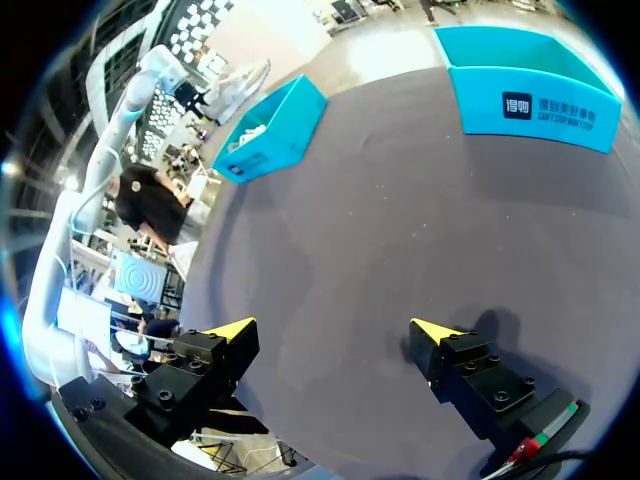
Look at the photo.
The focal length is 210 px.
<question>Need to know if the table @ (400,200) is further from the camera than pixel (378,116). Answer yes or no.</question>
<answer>no</answer>
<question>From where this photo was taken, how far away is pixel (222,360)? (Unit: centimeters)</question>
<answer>6.7</answer>
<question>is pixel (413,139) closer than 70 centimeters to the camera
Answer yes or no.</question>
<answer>yes</answer>
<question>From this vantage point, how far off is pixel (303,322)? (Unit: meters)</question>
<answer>0.354</answer>
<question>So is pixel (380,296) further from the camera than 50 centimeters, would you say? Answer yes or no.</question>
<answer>no</answer>
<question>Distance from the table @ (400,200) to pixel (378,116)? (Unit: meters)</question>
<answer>0.263</answer>
